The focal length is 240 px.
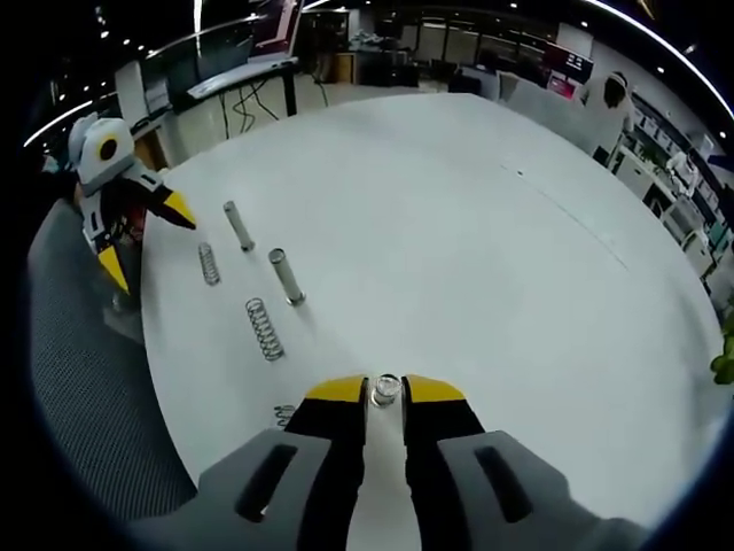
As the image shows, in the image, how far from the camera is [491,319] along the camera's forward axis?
193 mm

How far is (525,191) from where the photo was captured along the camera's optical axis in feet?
1.095

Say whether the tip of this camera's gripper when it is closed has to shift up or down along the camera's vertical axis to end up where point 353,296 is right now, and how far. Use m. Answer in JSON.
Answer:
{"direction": "up", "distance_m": 0.042}

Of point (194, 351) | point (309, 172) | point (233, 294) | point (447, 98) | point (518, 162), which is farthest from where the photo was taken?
point (447, 98)

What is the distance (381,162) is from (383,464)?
36.9cm

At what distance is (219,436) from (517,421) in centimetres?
22.9

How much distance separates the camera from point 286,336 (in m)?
0.179

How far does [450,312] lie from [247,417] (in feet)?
0.601

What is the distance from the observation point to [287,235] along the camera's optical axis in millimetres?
245

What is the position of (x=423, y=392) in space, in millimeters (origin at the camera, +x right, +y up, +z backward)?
(20, -49, -92)

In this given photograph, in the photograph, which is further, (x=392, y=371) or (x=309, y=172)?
(x=309, y=172)

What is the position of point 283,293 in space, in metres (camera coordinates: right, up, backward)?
(-0.080, -0.017, -0.204)

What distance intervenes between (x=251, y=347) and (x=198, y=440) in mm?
98

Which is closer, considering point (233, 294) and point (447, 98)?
point (233, 294)

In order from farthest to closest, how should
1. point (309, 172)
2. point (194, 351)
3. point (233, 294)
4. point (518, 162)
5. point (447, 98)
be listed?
point (447, 98) > point (518, 162) > point (309, 172) > point (233, 294) > point (194, 351)

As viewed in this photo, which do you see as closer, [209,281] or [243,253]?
[209,281]

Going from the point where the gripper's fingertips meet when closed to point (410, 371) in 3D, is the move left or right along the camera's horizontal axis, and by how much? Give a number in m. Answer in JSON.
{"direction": "right", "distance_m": 0.021}

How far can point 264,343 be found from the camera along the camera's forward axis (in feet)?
0.571

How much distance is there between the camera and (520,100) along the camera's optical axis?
2.494ft

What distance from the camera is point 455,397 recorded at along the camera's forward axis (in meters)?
0.084

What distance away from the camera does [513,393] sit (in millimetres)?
152

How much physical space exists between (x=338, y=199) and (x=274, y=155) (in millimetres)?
193

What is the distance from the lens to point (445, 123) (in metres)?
0.483

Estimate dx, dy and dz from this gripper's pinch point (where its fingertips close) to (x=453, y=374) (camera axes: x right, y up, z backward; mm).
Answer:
(55, -14, -39)

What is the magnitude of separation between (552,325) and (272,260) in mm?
252

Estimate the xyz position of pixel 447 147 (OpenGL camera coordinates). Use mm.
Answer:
(136, 236, -397)

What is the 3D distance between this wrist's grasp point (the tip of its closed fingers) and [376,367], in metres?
0.043
